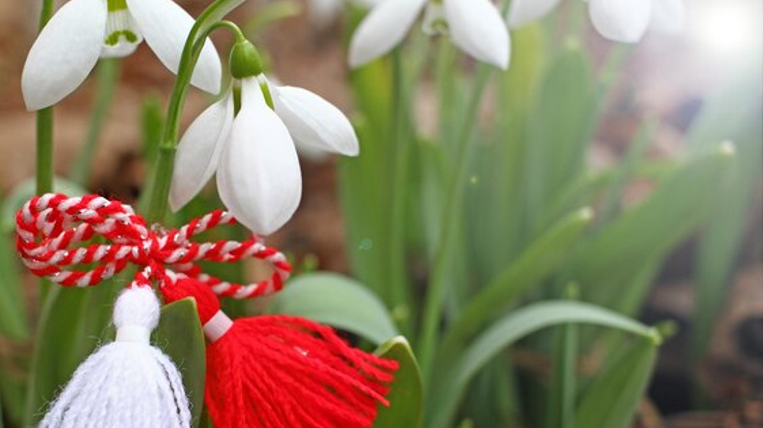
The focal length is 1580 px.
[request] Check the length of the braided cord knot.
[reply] 4.0 centimeters, roughly.
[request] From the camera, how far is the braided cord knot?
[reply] Roughly 22.9 centimeters from the viewpoint.
